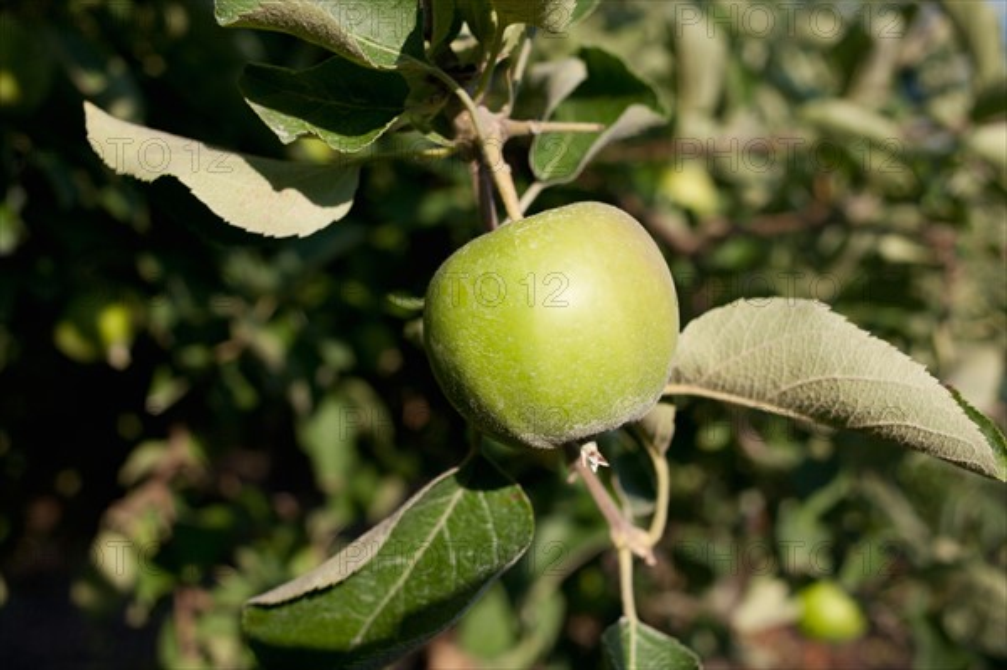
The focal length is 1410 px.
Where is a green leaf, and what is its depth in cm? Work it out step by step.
Location: (229, 177)
Edge pixels: (88, 136), (346, 210)
Size in the image = √((346 - 88)² + (210 - 136)²) = 268 px
True size ≈ 6.9 cm
Distance from the camera = focal length × true size / size in the image = 1410 × 6.9 / 268 = 36.3 cm
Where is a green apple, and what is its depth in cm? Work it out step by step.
Location: (554, 326)
Edge pixels: (437, 376), (668, 272)
Size in the image = √((668 - 437)² + (376 - 272)²) = 253 px
True size ≈ 6.1 cm
Distance from the camera = focal length × true size / size in the image = 1410 × 6.1 / 253 = 34.0 cm
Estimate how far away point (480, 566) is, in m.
0.368
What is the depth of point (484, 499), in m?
0.392
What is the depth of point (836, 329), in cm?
36.0
